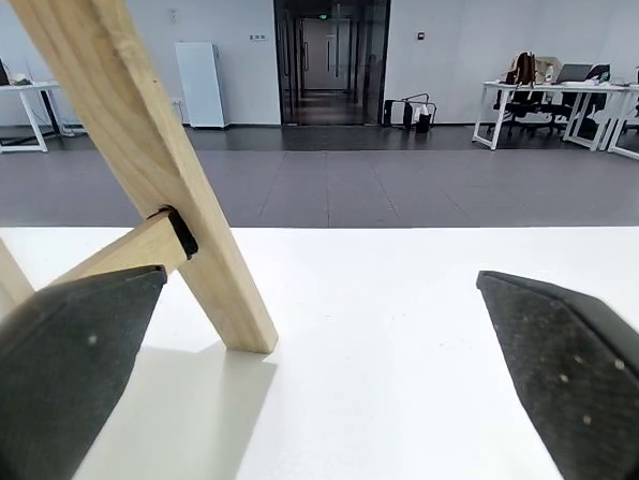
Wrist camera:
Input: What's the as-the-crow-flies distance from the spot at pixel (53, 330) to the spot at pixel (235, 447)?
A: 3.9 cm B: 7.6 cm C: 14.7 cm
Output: C
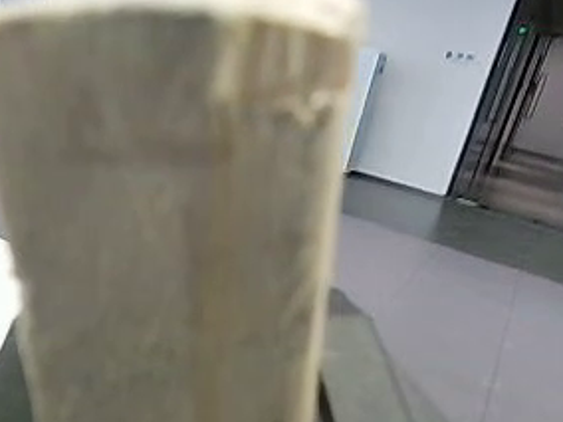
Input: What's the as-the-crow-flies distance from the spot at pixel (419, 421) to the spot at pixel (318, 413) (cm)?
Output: 1.0 cm.
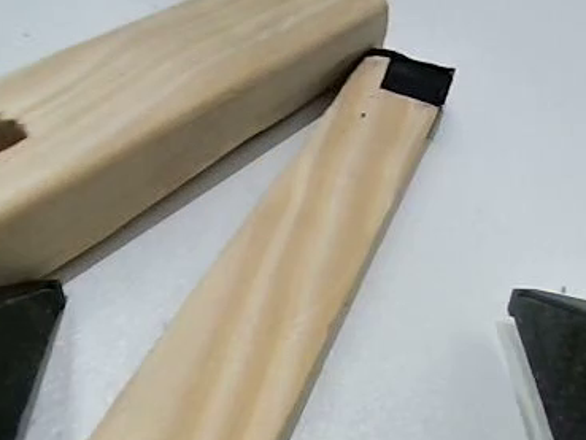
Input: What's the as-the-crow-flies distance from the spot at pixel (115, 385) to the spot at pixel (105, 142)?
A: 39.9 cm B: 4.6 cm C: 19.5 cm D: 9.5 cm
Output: B
